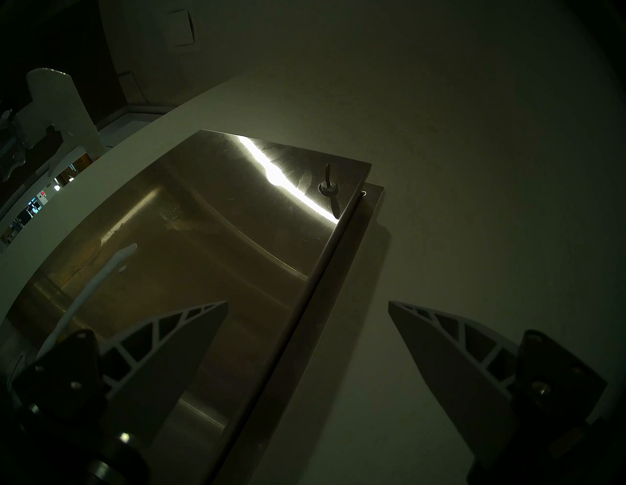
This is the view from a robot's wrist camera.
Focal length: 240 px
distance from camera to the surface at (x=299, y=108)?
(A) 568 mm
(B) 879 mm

(A) 568 mm

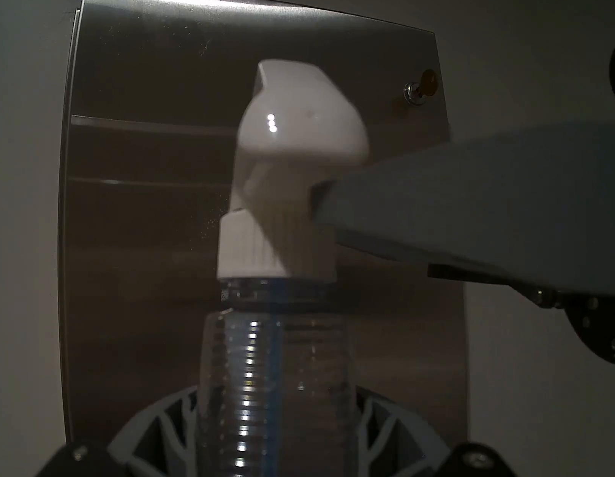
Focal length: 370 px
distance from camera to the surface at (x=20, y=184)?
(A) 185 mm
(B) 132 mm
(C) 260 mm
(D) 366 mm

(C) 260 mm

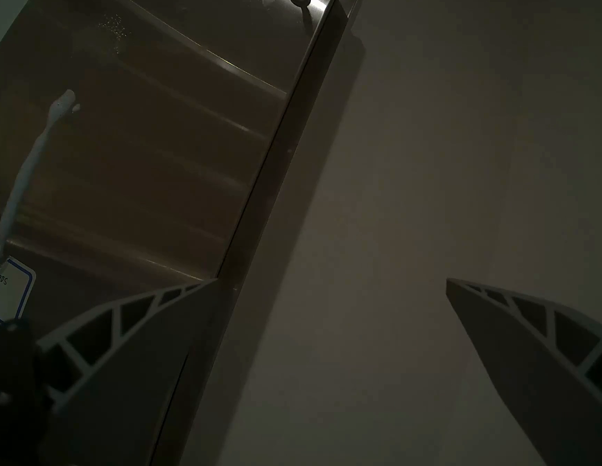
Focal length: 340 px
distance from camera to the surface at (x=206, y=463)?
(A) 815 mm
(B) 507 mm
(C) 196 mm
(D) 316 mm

(D) 316 mm

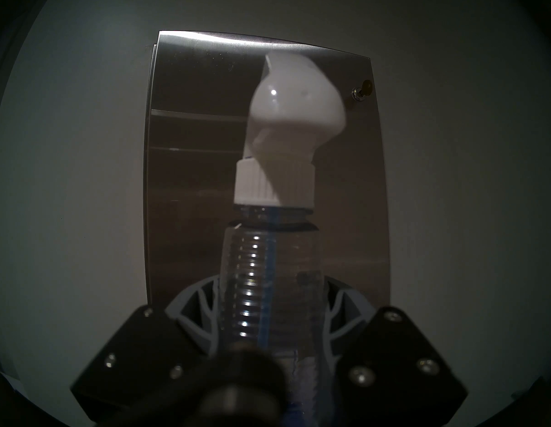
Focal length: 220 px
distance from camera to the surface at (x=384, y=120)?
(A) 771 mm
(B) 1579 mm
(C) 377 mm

(C) 377 mm

